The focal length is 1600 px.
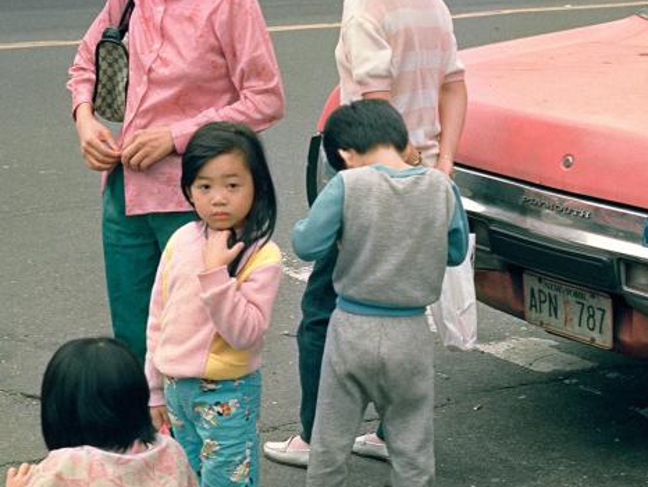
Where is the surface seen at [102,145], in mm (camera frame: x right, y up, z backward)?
(-612, 270, -4513)

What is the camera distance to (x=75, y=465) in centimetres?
341

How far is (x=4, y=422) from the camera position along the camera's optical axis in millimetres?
5404

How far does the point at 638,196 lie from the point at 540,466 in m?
0.98

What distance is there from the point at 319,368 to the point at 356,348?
689 millimetres

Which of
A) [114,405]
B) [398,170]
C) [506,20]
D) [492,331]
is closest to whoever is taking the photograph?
[114,405]

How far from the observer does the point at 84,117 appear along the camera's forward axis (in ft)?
15.4

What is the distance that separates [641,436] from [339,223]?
175cm

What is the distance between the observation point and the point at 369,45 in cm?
466

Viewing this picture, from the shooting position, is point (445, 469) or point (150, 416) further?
point (445, 469)

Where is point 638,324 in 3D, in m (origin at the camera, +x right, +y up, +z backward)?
(0.95, -0.24, -4.74)

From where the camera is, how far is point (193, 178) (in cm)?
384

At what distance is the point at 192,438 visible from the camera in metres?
3.93

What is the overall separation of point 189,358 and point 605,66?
7.69 feet

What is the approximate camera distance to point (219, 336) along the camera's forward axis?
383cm

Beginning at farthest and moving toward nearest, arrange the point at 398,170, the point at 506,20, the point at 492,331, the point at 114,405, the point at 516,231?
1. the point at 506,20
2. the point at 492,331
3. the point at 516,231
4. the point at 398,170
5. the point at 114,405

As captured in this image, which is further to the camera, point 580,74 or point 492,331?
point 492,331

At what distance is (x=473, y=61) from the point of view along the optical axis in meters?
5.73

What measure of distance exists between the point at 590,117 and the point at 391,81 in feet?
2.14

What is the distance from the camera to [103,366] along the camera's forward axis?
3.42m

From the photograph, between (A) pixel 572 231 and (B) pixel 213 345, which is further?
(A) pixel 572 231

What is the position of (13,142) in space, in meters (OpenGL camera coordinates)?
(-1.91, 0.62, -10.11)

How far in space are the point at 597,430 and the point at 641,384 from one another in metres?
0.54
